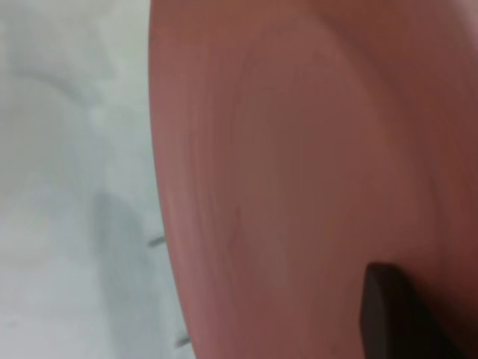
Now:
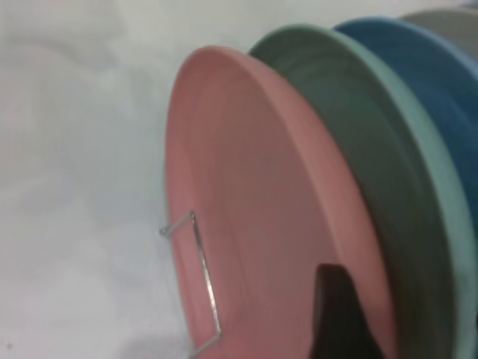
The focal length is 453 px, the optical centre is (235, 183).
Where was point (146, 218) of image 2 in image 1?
[131, 223]
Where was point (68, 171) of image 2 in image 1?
[66, 183]
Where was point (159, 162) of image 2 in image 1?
[142, 179]
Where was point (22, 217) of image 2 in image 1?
[27, 219]
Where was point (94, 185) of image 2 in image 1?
[88, 195]
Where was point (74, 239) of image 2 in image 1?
[71, 239]
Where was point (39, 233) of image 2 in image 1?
[43, 233]
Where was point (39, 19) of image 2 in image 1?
[41, 54]
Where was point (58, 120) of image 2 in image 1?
[58, 140]
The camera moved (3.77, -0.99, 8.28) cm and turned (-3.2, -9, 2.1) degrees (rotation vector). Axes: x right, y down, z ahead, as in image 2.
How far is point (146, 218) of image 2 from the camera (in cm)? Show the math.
In image 1: (131, 223)
Lens distortion: small
Corrected for the turn = (131, 223) rotated by (3.2, 9, -2.1) degrees = (205, 199)
Parallax in x = 205 - 146 = 59 px
Pixels from centre = 205 - 235 = -30 px
Depth = (focal length × move right - pixels from centre × move ahead) / parallax = (453 × 3.77 - (-30) × 8.28) / 59 = (1707.81 - (-248.4)) / 59 = 1956.21 / 59 = 33.2 cm
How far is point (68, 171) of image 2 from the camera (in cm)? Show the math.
In image 1: (66, 183)
Lens distortion: small
Corrected for the turn = (66, 183) rotated by (3.2, 9, -2.1) degrees = (143, 163)
Parallax in x = 143 - 68 = 75 px
Pixels from centre = 143 - 235 = -92 px
Depth = (focal length × move right - pixels from centre × move ahead) / parallax = (453 × 3.77 - (-92) × 8.28) / 75 = (1707.81 - (-761.76)) / 75 = 2469.57 / 75 = 32.9 cm
